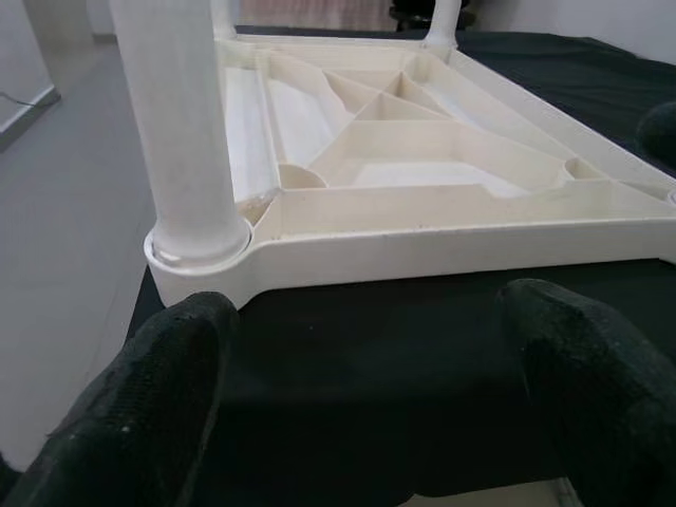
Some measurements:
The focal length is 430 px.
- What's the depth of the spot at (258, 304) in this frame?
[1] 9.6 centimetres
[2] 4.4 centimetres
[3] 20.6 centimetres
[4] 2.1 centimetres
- [3]
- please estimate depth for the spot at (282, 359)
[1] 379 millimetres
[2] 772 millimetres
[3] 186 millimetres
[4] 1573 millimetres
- [3]
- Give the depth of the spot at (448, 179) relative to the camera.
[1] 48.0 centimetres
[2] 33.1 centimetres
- [2]
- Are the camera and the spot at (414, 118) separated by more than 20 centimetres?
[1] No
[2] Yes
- [2]
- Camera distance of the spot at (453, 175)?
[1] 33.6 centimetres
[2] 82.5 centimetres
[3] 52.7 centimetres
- [1]
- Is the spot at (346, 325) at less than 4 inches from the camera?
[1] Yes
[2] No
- [2]
